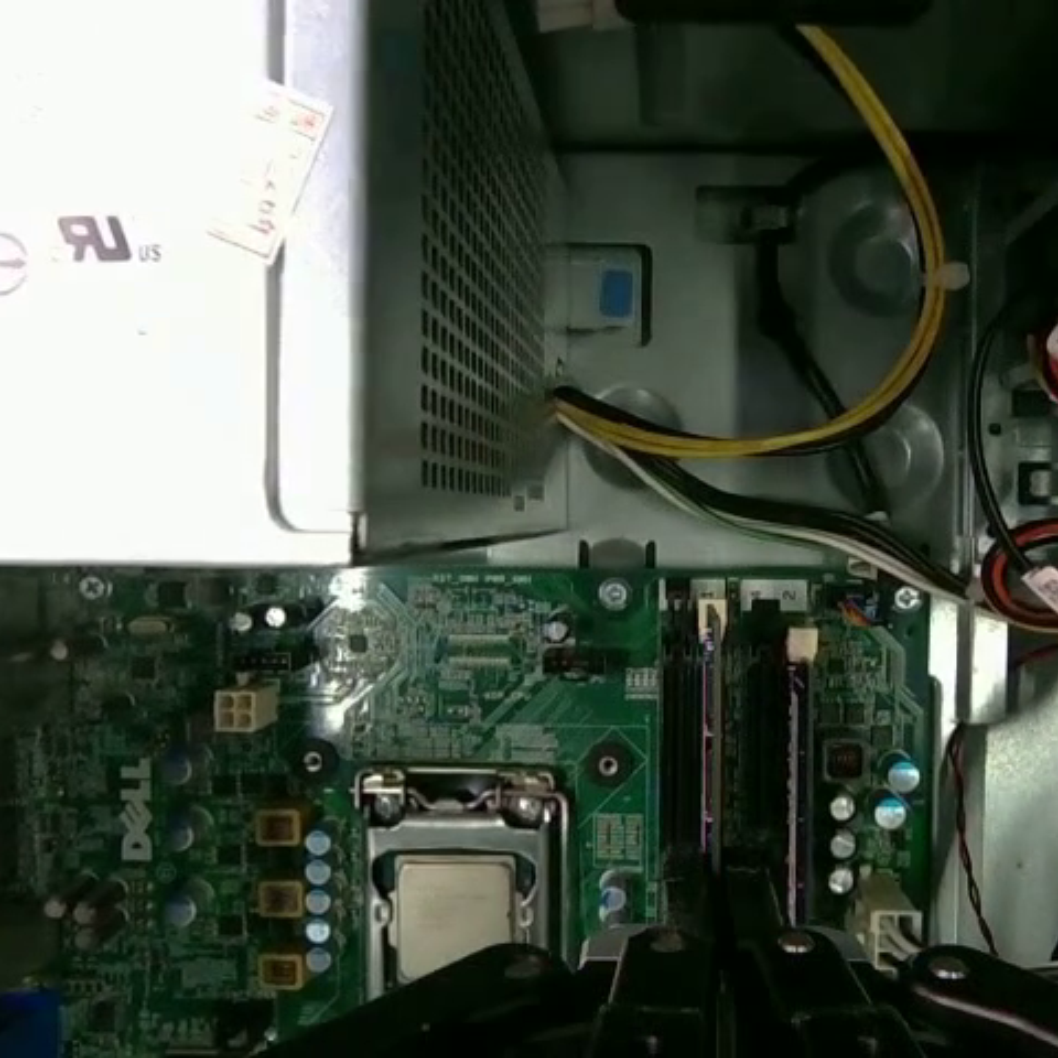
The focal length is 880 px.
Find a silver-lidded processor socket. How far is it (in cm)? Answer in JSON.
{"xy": [452, 884], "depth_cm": 21.5}
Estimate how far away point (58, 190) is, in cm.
7.6
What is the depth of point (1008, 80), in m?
0.18
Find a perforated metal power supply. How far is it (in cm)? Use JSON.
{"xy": [137, 265], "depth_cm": 7.6}
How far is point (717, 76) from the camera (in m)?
0.18
